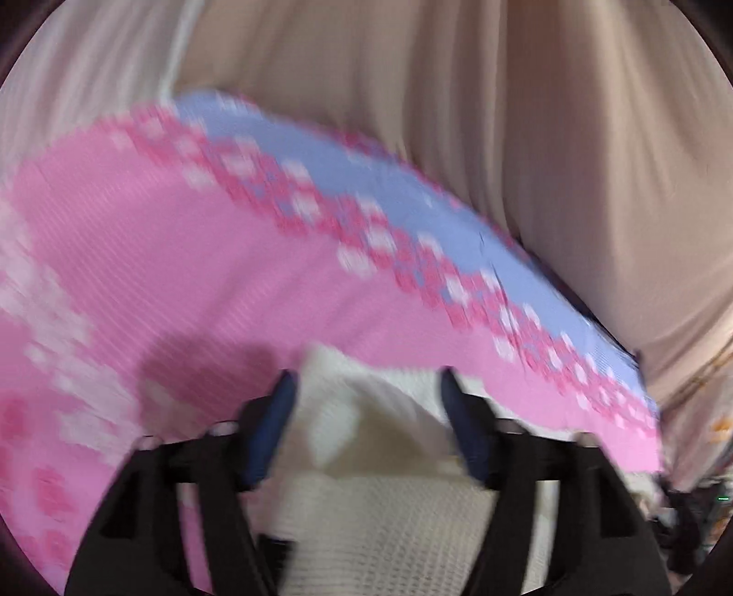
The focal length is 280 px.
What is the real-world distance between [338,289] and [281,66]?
0.487 meters

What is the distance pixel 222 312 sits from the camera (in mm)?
185

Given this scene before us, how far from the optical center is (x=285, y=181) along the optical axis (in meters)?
0.309

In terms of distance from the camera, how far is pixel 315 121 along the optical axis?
1.621 feet

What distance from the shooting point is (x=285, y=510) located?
0.406 feet

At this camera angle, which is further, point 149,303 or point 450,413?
point 149,303

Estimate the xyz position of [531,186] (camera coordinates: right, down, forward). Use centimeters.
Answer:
(31.4, -21.3, 44.3)

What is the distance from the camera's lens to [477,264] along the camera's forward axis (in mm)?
387

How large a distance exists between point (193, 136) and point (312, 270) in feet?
0.936

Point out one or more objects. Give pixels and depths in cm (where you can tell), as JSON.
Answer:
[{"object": "cream-white knitted garment", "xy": [381, 519]}, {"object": "beige curtain", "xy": [505, 114], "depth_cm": 37.2}]

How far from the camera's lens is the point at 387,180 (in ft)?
1.387

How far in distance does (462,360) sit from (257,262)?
0.208 meters

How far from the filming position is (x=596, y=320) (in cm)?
52.7

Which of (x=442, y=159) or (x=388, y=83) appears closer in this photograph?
(x=388, y=83)

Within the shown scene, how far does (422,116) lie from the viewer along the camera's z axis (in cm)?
45.8

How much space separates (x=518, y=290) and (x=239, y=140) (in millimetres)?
477

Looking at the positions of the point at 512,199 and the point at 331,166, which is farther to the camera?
the point at 512,199

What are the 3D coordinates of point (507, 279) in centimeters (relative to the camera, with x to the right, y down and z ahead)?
(22.1, -3.0, 40.6)
